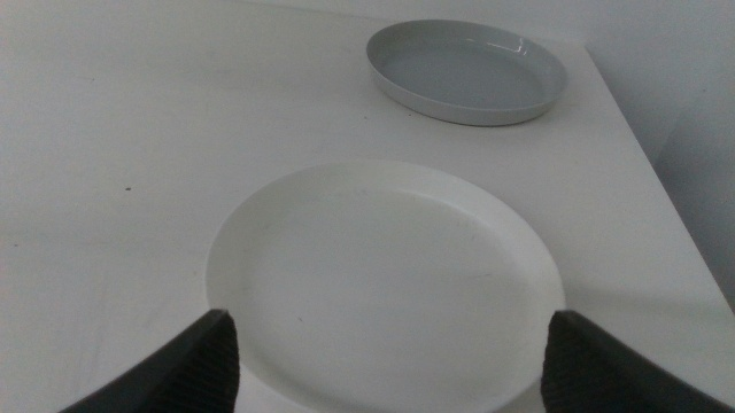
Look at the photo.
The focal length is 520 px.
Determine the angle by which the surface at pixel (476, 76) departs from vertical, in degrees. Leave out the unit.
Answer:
90
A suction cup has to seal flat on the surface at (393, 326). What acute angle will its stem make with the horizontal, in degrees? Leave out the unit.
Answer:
89
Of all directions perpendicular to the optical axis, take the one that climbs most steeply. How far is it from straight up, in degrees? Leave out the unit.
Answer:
39
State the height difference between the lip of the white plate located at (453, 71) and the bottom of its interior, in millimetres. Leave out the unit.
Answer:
19
